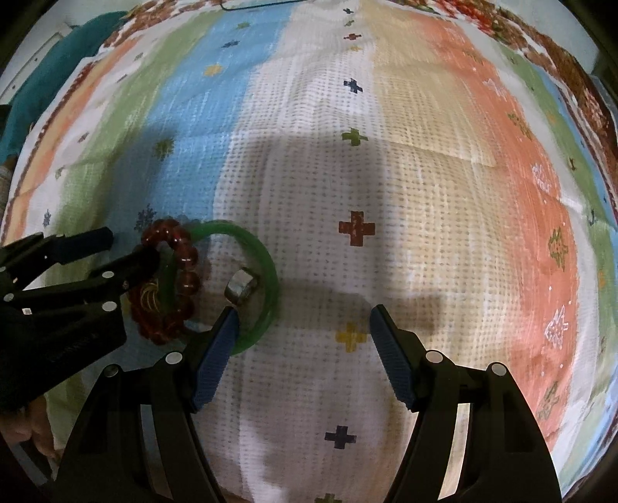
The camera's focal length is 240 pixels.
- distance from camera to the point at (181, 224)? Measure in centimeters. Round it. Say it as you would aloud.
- thirteen centimetres
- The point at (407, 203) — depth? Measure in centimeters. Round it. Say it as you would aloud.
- thirteen centimetres
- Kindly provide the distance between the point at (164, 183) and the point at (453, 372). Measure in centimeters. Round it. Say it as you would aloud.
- nineteen centimetres
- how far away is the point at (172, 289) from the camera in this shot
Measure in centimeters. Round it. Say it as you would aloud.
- twelve centimetres
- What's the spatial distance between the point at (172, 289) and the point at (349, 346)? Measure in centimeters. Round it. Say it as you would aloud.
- ten centimetres
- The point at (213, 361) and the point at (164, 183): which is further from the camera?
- the point at (164, 183)
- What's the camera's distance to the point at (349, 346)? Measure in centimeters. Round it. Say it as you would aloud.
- eleven centimetres
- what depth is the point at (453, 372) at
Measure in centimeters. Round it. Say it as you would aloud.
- six centimetres
